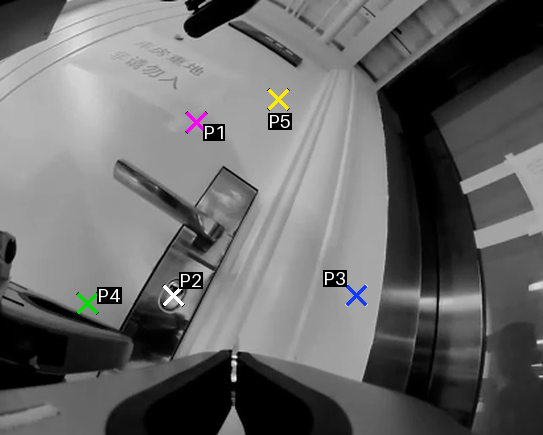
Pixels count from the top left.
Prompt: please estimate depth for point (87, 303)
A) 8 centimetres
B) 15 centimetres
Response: B)

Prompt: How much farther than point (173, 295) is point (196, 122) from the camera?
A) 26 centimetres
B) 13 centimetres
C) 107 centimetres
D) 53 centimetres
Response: B)

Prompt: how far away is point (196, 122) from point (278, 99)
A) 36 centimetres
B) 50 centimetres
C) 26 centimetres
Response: C)

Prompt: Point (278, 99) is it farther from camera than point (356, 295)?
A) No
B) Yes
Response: B)

